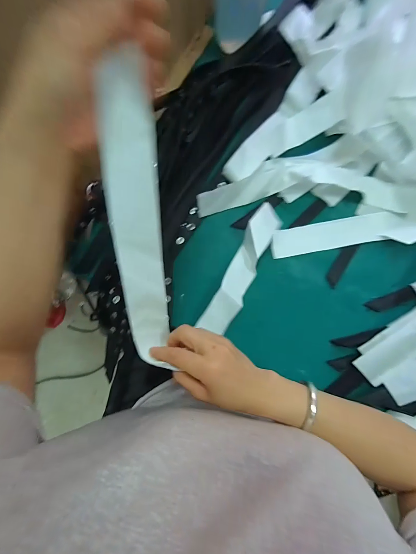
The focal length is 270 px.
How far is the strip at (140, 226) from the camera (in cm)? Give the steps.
Endpoints: (119, 46), (146, 362)
Physical span ~ 31.2 cm
Span in pixels = sqrt((146 - 119)**2 + (362 - 46)**2) = 317 px
Distance from the camera = focal length * physical span / span in pixels = 270 * 31.2 / 317 = 26.6 cm
